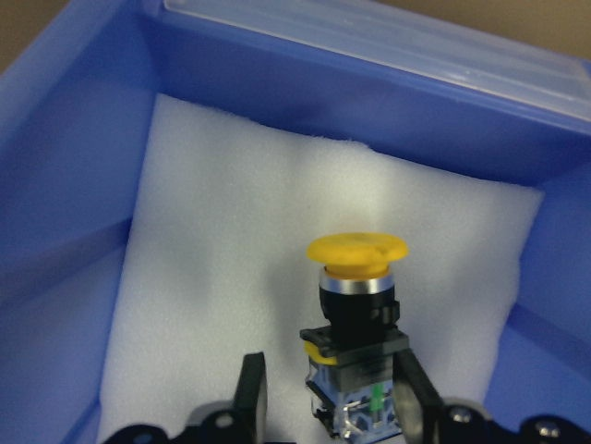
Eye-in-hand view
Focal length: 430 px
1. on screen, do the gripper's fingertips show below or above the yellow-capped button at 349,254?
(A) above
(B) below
B
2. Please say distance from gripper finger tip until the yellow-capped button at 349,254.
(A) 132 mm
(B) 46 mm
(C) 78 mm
B
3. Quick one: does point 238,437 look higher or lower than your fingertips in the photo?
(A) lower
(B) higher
A
